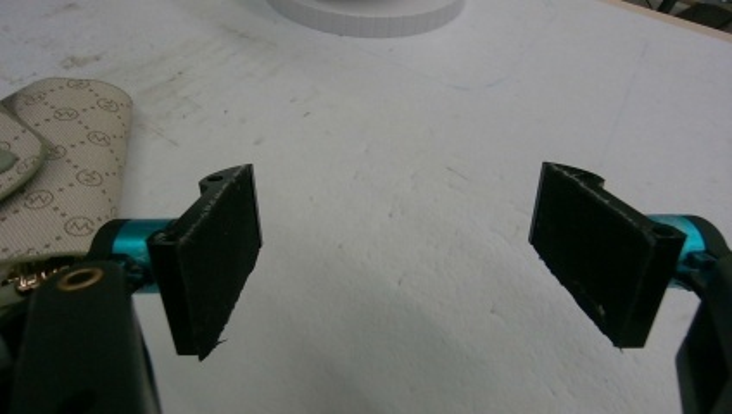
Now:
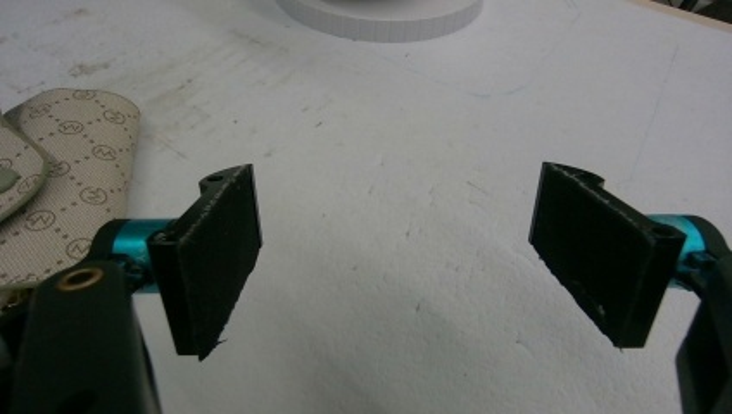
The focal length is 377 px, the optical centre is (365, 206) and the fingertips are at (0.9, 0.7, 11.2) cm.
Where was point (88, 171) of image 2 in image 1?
[84, 155]
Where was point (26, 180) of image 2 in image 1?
[25, 161]
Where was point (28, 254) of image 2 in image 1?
[28, 230]
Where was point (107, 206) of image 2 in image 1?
[103, 187]
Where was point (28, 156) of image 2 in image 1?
[26, 139]
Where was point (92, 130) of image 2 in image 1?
[87, 117]
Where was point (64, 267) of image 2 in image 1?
[63, 246]
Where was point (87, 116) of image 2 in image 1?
[81, 104]
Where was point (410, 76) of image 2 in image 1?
[393, 70]
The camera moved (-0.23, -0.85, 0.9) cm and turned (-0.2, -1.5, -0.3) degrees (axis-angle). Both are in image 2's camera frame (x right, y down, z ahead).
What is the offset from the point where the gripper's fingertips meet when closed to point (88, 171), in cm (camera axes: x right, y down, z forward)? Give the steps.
In image 1: (84, 155)
Lens distortion: small
Without the rotation = (84, 155) rotated by (0.2, 1.5, 0.3) degrees = (99, 153)
Shift in y = 153 − 171 = -18 px
Pixels from centre = 153 − 206 = -53 px
Depth = (focal length × move down − pixels from centre × move ahead) / shift = (377 × (-0.85) − (-53) × 0.9) / (-18) = (-320.45 − (-47.7)) / (-18) = -272.75 / (-18) = 15.2 cm
Right of the camera = (x − centre x) × depth / focal length = (88 − 365) × 15.2 / 377 = -11.2 cm
Down from the camera = (y − centre y) × depth / focal length = (171 − 206) × 15.2 / 377 = -1.4 cm
Offset = (right, down, depth) − fingertips = (-11.2, -1.4, 15.2) − (0.9, 0.7, 11.2) = (-12.1, -2.1, 4.0) cm
Between the fingers? no
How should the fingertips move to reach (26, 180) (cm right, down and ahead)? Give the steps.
In image 1: (25, 161)
Lens distortion: small
Without the rotation = (25, 161) rotated by (0.2, 1.5, 0.3) degrees = (43, 159)
Shift in y = 159 − 180 = -21 px
Pixels from centre = 159 − 206 = -47 px
Depth = (focal length × move down − pixels from centre × move ahead) / shift = (377 × (-0.85) − (-47) × 0.9) / (-21) = (-320.45 − (-42.3)) / (-21) = -278.15 / (-21) = 13.2 cm
Right of the camera = (x − centre x) × depth / focal length = (26 − 365) × 13.2 / 377 = -11.9 cm
Down from the camera = (y − centre y) × depth / focal length = (180 − 206) × 13.2 / 377 = -0.9 cm
Offset = (right, down, depth) − fingertips = (-11.9, -0.9, 13.2) − (0.9, 0.7, 11.2) = (-12.8, -1.6, 2.0) cm
Between the fingers? no
